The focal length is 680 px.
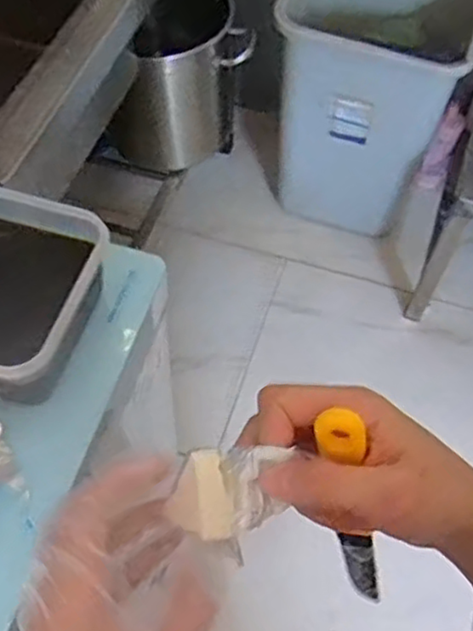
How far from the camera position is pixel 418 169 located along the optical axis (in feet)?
5.701

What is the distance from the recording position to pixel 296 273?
1.597 meters

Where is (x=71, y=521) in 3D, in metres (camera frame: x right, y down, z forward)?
(-0.065, 0.081, 0.262)

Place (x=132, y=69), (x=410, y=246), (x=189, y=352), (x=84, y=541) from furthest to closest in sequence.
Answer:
(x=410, y=246)
(x=189, y=352)
(x=132, y=69)
(x=84, y=541)

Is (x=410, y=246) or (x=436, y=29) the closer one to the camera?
(x=436, y=29)

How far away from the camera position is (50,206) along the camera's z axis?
1.881 ft

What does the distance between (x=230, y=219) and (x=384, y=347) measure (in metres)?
0.483

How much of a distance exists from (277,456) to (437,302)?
138.0cm

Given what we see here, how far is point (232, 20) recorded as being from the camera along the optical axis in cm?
141.0

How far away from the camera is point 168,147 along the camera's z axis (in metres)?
1.561

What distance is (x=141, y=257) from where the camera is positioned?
25.11 inches

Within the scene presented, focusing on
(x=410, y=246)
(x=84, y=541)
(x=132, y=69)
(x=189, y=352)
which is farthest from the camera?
(x=410, y=246)

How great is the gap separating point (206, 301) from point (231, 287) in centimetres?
7.2

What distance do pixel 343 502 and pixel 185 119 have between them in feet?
4.409

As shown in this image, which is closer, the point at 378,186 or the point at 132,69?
the point at 132,69

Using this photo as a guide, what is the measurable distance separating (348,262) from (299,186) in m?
0.231

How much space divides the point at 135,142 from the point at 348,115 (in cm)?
46.8

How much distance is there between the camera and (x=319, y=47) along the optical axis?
1358mm

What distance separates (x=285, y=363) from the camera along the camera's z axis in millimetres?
1511

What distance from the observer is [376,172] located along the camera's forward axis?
151.6 centimetres

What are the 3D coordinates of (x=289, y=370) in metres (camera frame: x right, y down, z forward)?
(0.119, 0.124, 1.502)

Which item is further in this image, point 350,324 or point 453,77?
point 350,324

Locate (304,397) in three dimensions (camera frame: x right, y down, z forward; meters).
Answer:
(0.029, 0.035, 0.283)
